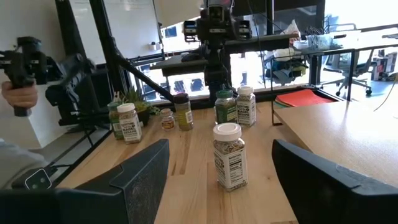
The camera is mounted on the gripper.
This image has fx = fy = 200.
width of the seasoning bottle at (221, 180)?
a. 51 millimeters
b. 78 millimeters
a
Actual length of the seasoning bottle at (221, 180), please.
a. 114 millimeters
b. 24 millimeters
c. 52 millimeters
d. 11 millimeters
a
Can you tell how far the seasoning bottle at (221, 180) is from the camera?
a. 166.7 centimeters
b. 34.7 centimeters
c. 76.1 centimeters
b
